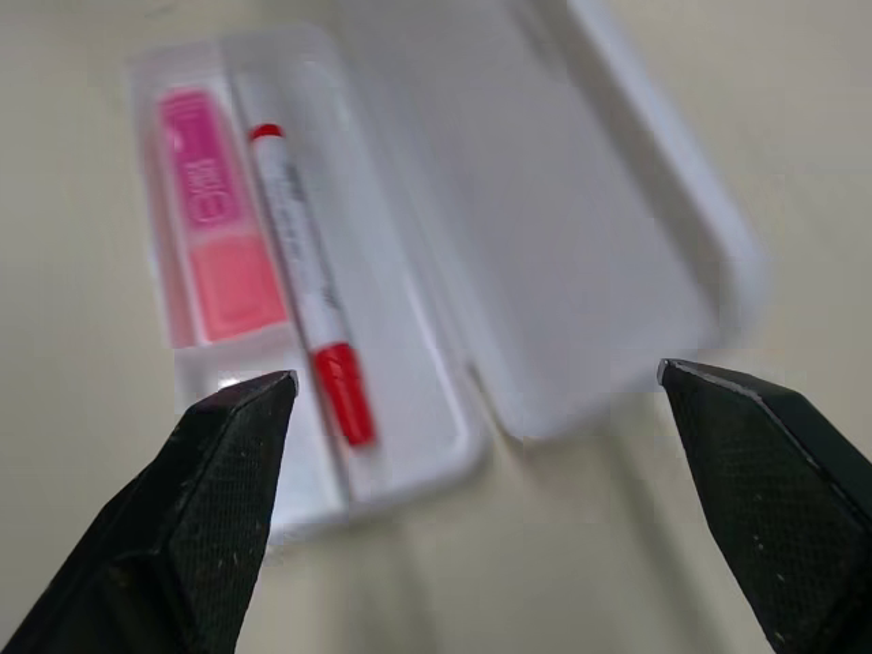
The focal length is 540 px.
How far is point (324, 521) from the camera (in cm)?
16.1
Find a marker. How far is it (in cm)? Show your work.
Position in the image: (322, 320)
Opposite edges: (286, 265), (322, 254)
Size in pixels = √((322 - 286)² + (265 - 254)²) = 38 px
True size ≈ 1.3 cm
Depth = focal length · true size / size in pixels = 540 · 1.3 / 38 = 18.5 cm
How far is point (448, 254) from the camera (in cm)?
19.2
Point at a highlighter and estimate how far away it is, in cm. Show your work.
Position in the image: (235, 292)
Opposite edges: (176, 221), (250, 200)
Size in pixels = √((250 - 176)² + (221 - 200)²) = 77 px
True size ≈ 2.7 cm
Depth = focal length · true size / size in pixels = 540 · 2.7 / 77 = 18.9 cm
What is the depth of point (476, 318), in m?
0.183
